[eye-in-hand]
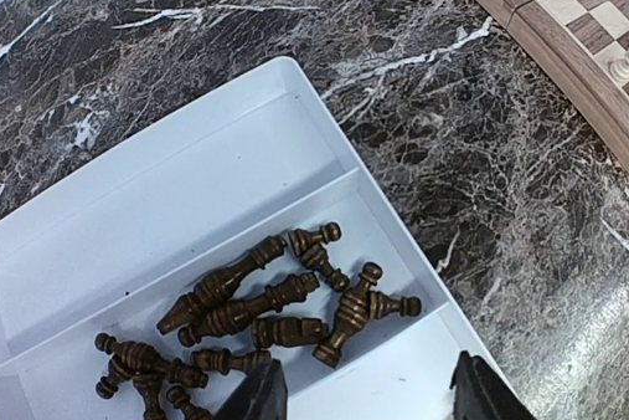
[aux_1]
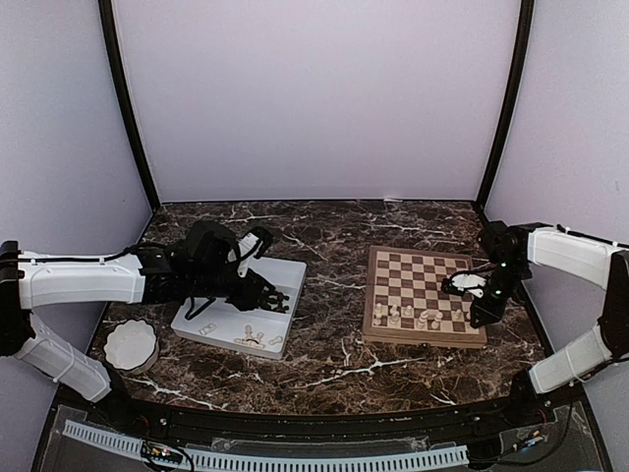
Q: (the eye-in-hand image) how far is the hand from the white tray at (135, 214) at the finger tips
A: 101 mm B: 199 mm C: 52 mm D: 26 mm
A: B
